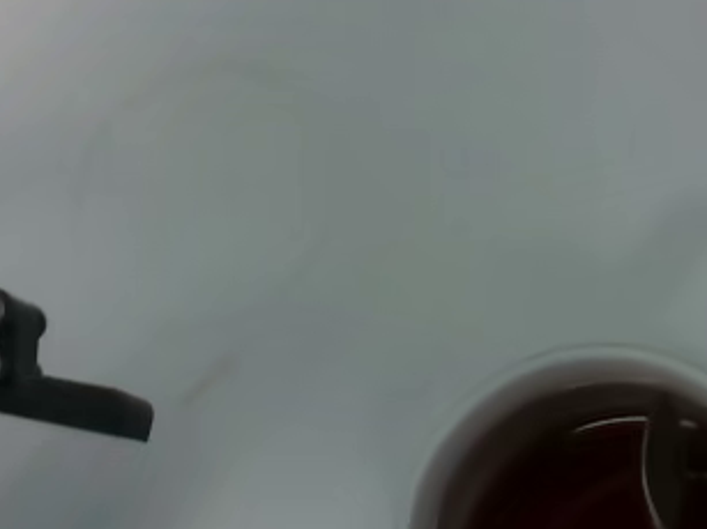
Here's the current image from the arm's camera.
(1) Is the separation between the spot at pixel column 199, row 511 and the camera under 800 millimetres? Return a boolean.
Solution: True
(2) Is the separation between the spot at pixel column 371, row 339 and the camera under 500 millimetres? Return a boolean.
Solution: True
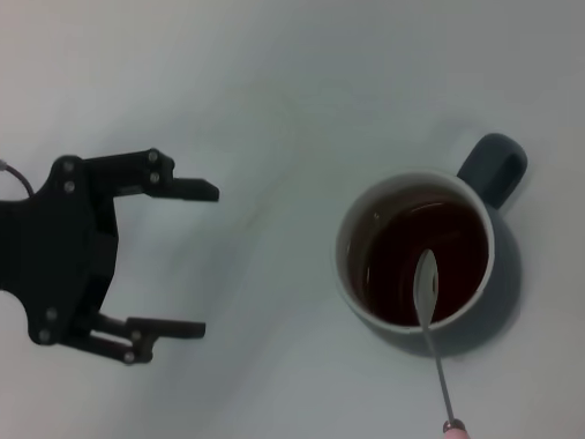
(3) Is the separation between the spot at pixel column 527, row 59 and the camera under 300 millimetres? Return a boolean.
Solution: False
(4) Is the separation between the grey cup near column 420, row 252 and the camera under 250 millimetres? Return a boolean.
Solution: False
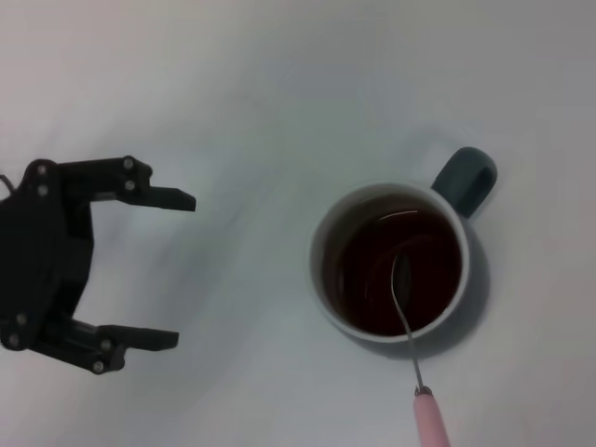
(5) Is the separation between the cup near column 400, row 265 and the camera under 200 millimetres? Return a boolean.
Solution: False
(6) Is the separation between the spot at pixel column 63, row 418 and the camera under 660 millimetres? Return a boolean.
Solution: True
